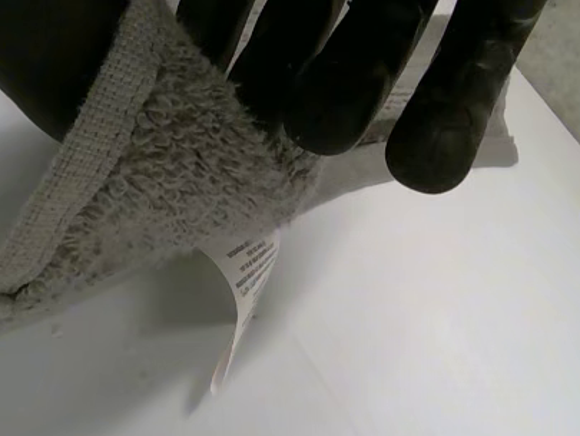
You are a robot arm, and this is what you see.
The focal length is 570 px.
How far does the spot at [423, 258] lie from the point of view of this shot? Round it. 37 cm
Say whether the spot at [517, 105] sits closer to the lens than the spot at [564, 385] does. No
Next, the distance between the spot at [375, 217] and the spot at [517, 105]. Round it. 30 cm
